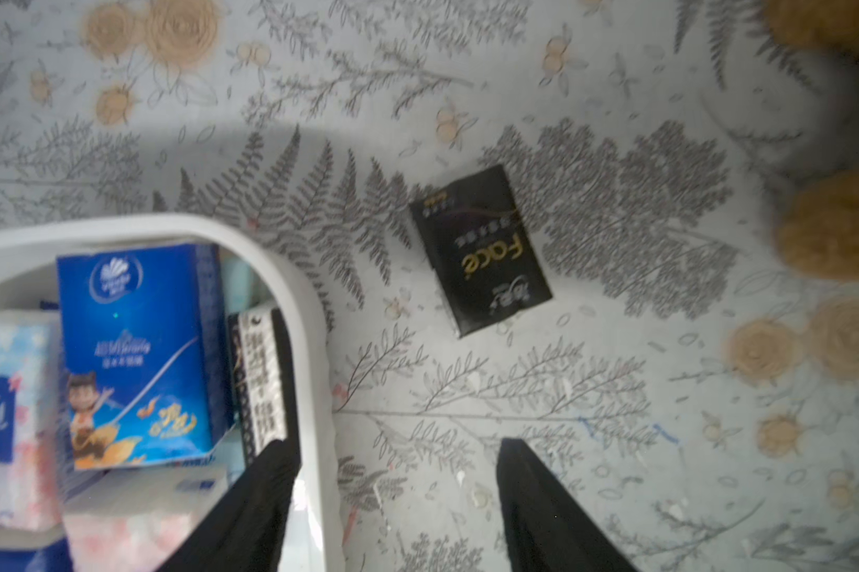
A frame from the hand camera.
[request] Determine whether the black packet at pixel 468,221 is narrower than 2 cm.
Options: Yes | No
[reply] No
